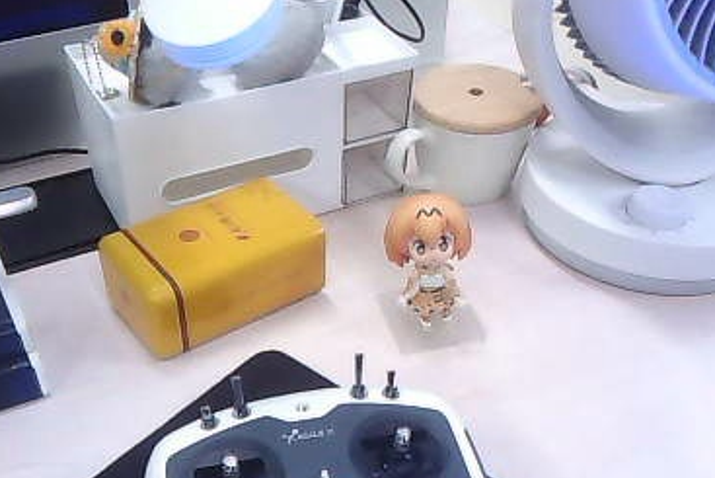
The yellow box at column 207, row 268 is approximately 3.6 inches in width.
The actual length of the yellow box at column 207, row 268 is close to 5.9 inches.
